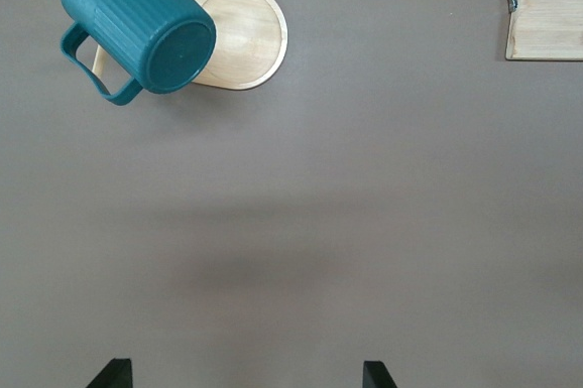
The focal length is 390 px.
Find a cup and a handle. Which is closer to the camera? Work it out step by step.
Cup: at (140, 15), depth ~ 27.9 cm
Handle: at (75, 35), depth ~ 32.2 cm
Depths: 27.9 < 32.2
Closer: cup
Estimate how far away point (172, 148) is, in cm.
56.8
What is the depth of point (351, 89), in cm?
55.5
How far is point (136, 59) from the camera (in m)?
0.288
